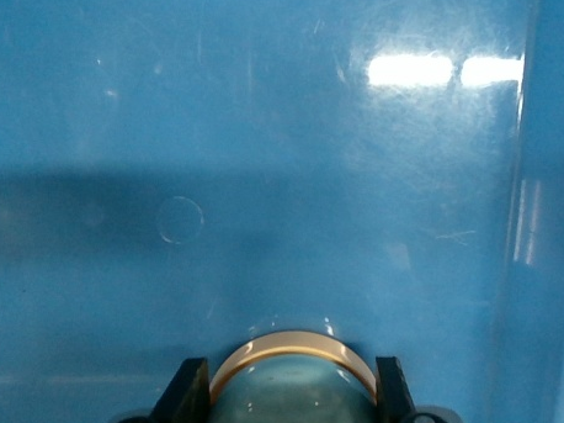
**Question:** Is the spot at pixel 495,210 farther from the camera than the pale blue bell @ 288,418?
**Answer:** yes

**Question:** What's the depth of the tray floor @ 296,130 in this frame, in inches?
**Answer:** approx. 6in

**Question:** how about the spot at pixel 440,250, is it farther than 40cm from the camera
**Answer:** no

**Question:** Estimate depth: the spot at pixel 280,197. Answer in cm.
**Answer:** approx. 16cm

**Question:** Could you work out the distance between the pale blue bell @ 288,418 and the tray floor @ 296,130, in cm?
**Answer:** approx. 9cm

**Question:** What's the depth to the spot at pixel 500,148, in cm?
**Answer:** approx. 16cm

